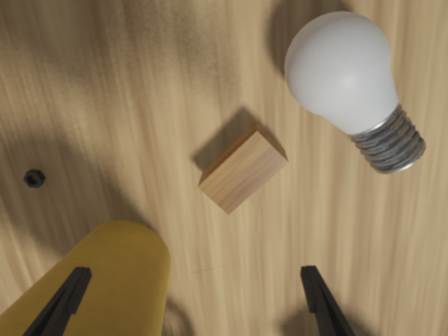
### From the camera, how far is the bulb near [353, 88]? No need to be exact.
about 0.13 m

### From the camera, how far is the cup near [112, 289]? No need to be exact.
about 0.15 m

### From the camera, how far is pixel [336, 3]? No need to be exact.
about 0.16 m

### From the camera, how far is the block near [242, 169]? No need to be exact.
about 0.17 m

### From the camera, how far is the nut near [31, 181]? No need to be exact.
about 0.20 m

